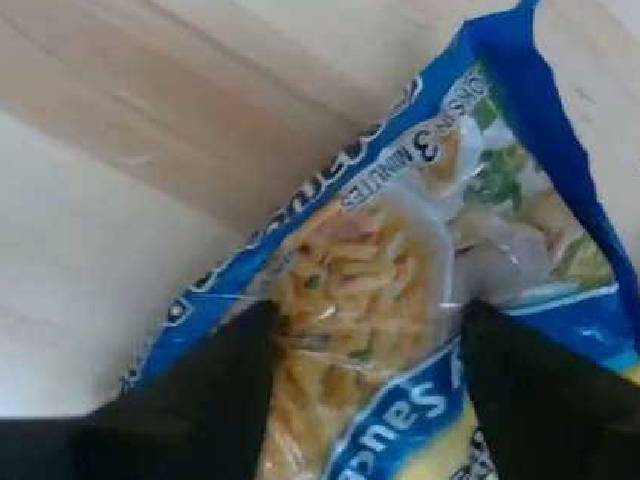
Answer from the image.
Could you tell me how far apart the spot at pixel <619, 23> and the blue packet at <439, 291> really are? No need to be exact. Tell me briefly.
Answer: approx 0.07 m
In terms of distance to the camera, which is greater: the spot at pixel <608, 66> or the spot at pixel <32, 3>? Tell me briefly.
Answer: That would be the spot at pixel <608, 66>.
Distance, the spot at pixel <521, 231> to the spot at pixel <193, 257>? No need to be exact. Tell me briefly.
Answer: Straight line: 0.07 m.
